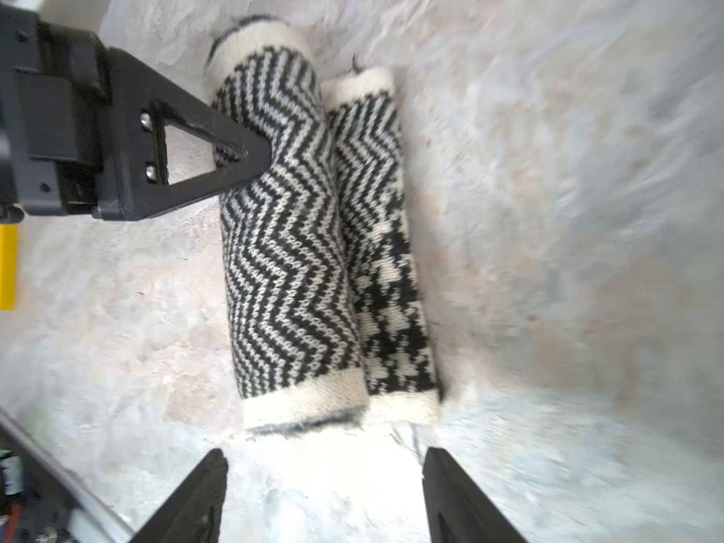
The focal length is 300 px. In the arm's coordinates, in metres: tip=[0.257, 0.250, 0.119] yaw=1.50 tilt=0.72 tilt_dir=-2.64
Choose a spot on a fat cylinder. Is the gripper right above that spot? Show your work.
Fat cylinder: pixel (288, 263)
Spot straight below the gripper: (404, 386)
Gap right in the image ≈ -0.052 m
Gap up in the image ≈ 0.067 m
Image right, in the arm's axes = (cos(yaw), sin(yaw)) = (cos(1.50), sin(1.50)) = (0.071, 0.997)
Image up, in the arm's axes = (-sin(yaw), cos(yaw)) = (-0.997, 0.071)
Move = gap right * image right + gap up * image up = -0.052 * (0.071, 0.997) + 0.067 * (-0.997, 0.071) = (-0.070, -0.047) m
Target = tip + move = (0.257, 0.250) + (-0.070, -0.047) = (0.187, 0.203) m
Length of the move = sqrt((-0.070)^2 + (-0.047)^2) = 0.084 m
Lined up (within 0.02 m)? 0.084 >= 0.02, so no
